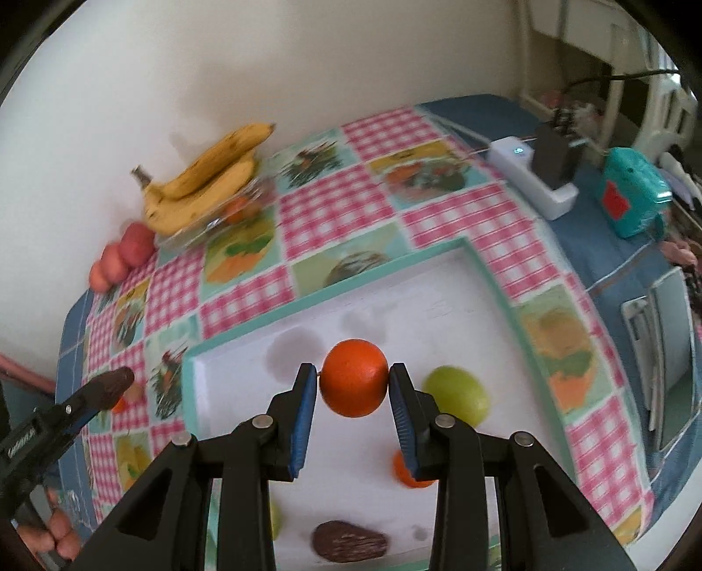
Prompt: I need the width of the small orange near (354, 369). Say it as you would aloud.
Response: Three centimetres

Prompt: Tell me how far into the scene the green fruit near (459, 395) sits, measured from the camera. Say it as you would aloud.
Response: Fifteen centimetres

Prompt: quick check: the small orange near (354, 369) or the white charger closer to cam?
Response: The small orange

